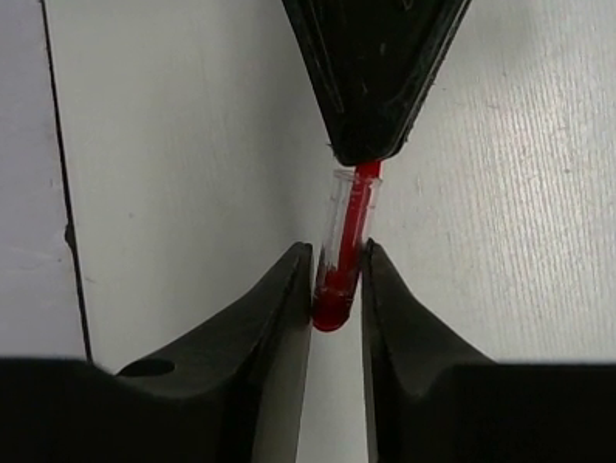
The camera sees the surface at (395, 64) at a depth of 125mm.
The camera sees the surface at (350, 124) at a depth of 130mm.
The camera sees the surface at (491, 203) at a depth of 335mm.
The camera sees the surface at (596, 152) at a depth of 323mm.
The camera sees the surface at (0, 390) at a depth of 35mm.
The camera sees the surface at (322, 429) at a depth of 361mm.
From the look of it, the surface at (359, 267) is 138mm from the camera.
